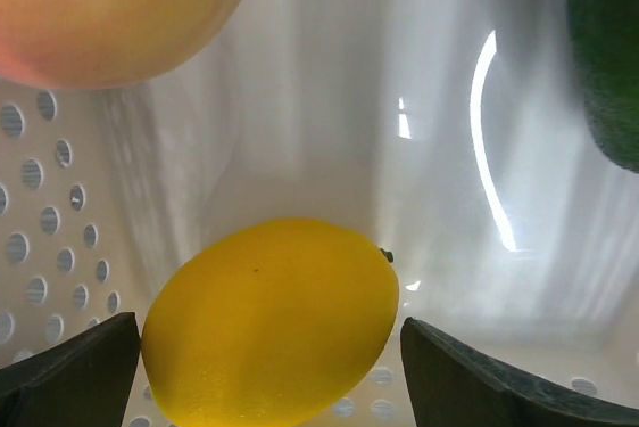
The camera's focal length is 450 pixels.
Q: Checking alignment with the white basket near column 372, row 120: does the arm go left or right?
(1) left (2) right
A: (2)
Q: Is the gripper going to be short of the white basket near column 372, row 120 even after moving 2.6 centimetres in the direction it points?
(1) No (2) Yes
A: (2)
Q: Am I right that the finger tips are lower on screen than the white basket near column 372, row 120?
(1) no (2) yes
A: (2)
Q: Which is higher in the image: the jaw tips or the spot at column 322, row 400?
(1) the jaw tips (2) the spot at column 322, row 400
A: (1)
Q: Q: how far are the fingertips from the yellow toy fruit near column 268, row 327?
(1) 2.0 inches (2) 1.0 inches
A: (2)
